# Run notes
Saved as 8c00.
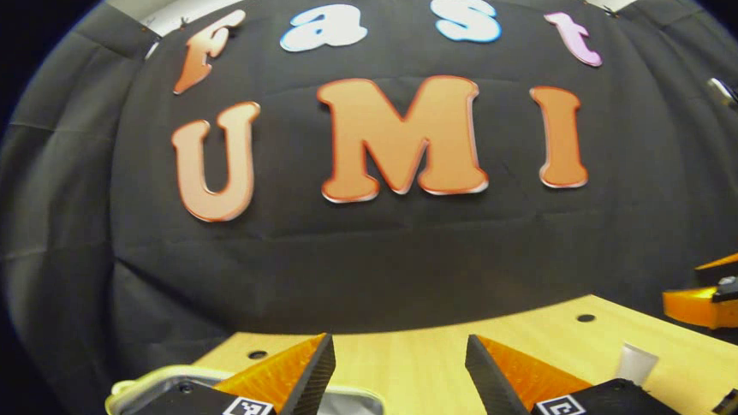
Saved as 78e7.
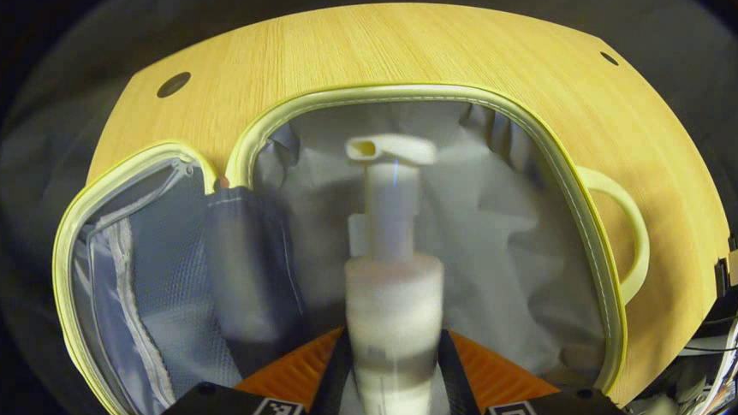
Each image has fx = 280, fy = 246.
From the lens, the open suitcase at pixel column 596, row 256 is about 0.140 m away.
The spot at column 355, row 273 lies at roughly 0.107 m from the camera.
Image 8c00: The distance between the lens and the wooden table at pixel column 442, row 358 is 0.518 m.
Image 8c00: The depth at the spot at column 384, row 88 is 0.617 m.
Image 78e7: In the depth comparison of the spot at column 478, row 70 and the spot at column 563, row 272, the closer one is the spot at column 563, row 272.
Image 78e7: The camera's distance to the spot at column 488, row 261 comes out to 0.202 m.
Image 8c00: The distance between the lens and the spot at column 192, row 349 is 0.682 m.
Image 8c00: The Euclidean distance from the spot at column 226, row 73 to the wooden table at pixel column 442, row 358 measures 1.048 m.
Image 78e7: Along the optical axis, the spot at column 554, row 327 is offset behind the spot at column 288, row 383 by 0.084 m.
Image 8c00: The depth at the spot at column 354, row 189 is 0.643 m.
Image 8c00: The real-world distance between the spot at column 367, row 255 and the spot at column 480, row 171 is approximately 0.366 m.
